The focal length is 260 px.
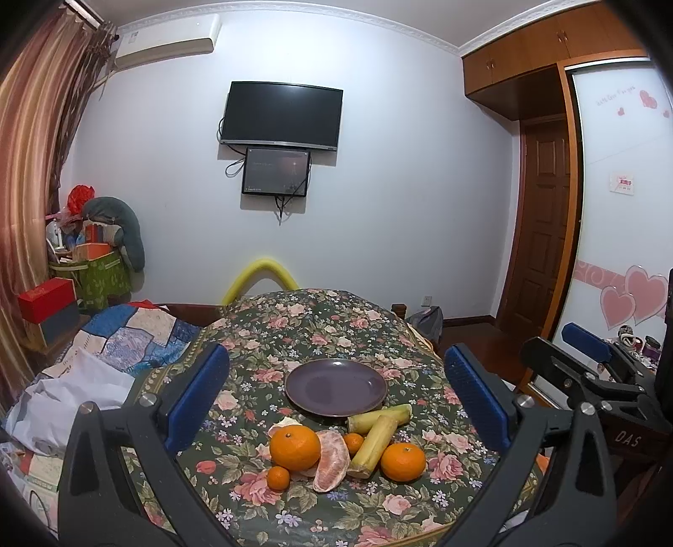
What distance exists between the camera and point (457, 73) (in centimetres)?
155.7

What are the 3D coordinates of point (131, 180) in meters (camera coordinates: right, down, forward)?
(-1.384, -0.612, 1.253)

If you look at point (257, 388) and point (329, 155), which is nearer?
point (257, 388)

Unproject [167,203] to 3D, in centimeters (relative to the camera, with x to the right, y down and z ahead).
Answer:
(-109.8, -43.8, 137.3)

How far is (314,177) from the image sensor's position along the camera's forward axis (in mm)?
1570

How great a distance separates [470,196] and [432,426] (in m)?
1.988

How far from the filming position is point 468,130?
1721 mm

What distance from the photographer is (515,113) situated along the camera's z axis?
1595 mm

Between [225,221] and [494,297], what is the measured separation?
2.457 m

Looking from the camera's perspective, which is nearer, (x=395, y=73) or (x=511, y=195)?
(x=395, y=73)

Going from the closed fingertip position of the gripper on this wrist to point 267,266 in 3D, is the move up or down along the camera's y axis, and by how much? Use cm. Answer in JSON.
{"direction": "up", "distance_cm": 7.0}

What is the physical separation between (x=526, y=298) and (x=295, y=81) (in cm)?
249.3

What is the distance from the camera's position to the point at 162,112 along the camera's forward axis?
46.87 inches

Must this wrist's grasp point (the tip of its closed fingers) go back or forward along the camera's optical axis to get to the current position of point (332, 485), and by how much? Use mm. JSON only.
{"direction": "forward", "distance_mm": 110}

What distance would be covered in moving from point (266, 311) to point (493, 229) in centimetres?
211.4

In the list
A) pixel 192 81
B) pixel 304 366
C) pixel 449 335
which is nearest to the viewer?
pixel 304 366

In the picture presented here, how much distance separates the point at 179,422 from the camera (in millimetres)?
63

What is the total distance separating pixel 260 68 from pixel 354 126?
784 millimetres

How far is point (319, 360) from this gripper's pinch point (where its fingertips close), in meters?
0.451

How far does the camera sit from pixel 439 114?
64.35 inches

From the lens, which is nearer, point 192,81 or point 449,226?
point 192,81

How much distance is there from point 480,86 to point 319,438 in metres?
2.337

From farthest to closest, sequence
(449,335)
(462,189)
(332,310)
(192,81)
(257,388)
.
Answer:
1. (449,335)
2. (462,189)
3. (192,81)
4. (332,310)
5. (257,388)

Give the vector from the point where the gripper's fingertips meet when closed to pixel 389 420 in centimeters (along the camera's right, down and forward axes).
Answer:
(7.6, 18.4, 19.8)

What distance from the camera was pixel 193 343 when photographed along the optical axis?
0.670m

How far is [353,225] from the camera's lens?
5.618ft

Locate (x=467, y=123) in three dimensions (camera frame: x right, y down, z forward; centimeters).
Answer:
(109.3, -123.8, 170.4)
